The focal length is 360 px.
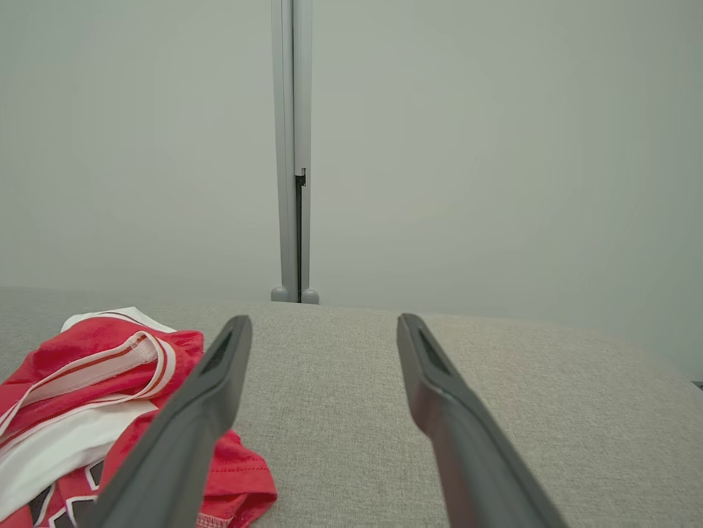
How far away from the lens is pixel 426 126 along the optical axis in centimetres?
69.8

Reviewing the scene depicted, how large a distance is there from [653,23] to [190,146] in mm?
838

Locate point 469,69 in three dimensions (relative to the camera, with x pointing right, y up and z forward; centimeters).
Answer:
(20.2, 33.6, 66.7)

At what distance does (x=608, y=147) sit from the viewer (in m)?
0.697

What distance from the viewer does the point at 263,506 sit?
19.4 cm

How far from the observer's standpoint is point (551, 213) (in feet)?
2.426

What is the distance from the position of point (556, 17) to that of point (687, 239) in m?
0.492

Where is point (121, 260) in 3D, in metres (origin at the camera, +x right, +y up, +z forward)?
(-0.543, 0.009, 0.804)

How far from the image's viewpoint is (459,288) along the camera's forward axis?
31.47 inches

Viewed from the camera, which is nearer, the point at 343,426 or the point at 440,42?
the point at 343,426

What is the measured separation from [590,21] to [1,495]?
91.2 cm

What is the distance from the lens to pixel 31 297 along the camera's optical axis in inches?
17.75

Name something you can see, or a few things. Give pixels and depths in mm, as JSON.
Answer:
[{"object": "jersey", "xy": [113, 377], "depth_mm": 245}, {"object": "table", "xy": [337, 411], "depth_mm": 280}]

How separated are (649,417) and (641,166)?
568mm

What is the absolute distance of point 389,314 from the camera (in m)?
0.476

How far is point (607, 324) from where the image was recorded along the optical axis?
2.653ft

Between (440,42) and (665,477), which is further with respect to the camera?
(440,42)

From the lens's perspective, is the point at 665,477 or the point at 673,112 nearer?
the point at 665,477
